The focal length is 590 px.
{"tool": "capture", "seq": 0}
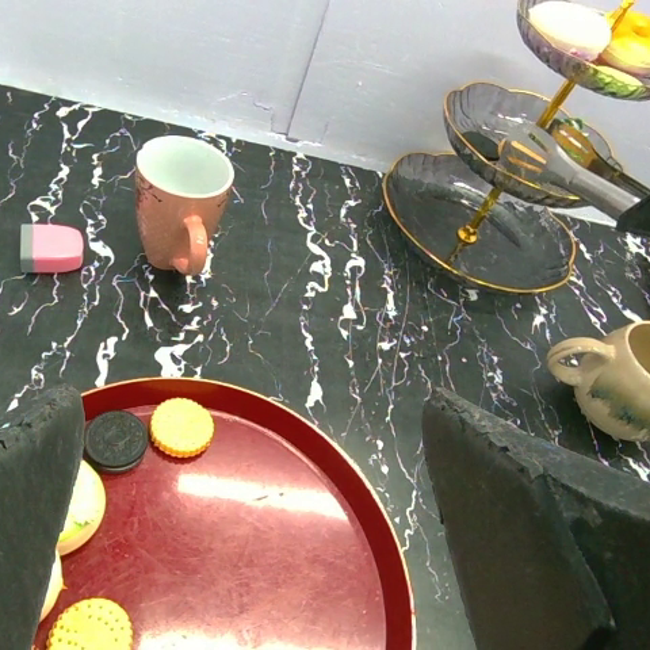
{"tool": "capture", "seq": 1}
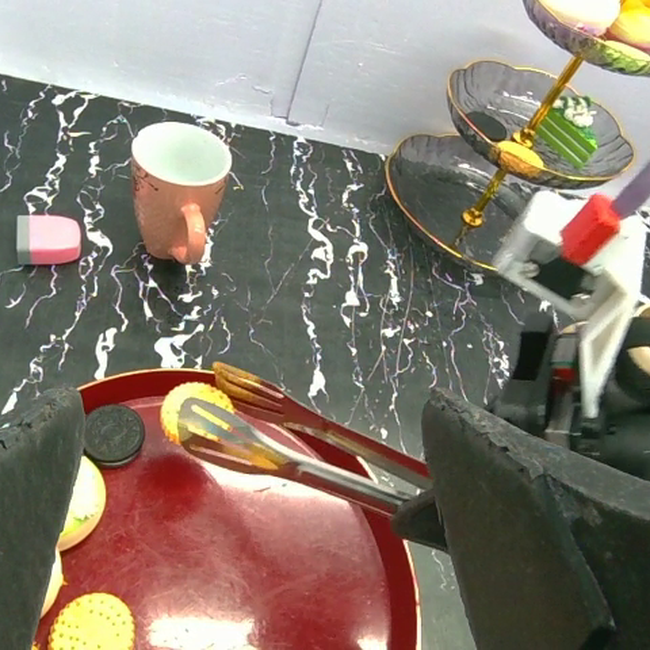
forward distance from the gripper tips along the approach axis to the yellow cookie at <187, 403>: 11.5 cm
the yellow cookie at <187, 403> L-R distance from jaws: left by 4.3 cm
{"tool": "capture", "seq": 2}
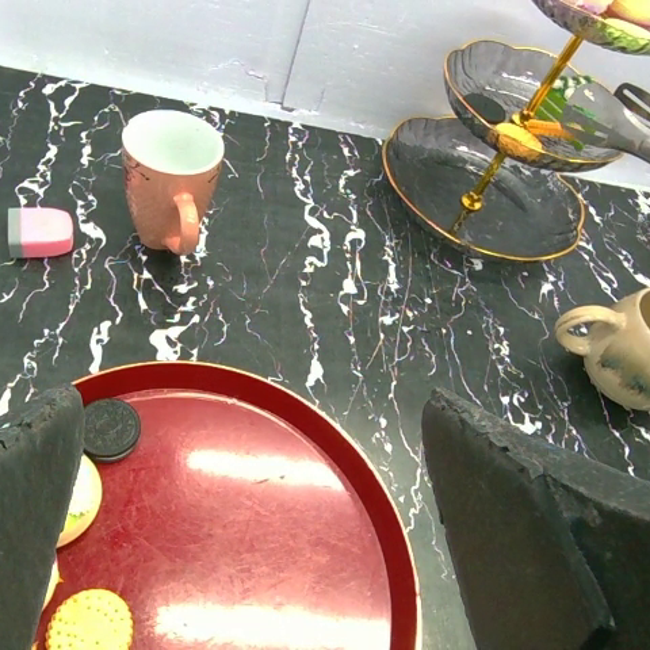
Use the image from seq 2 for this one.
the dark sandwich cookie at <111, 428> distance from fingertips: 28.2 cm
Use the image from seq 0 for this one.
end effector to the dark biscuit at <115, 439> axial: 12.5 cm
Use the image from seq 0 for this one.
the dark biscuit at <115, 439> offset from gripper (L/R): left by 10.1 cm
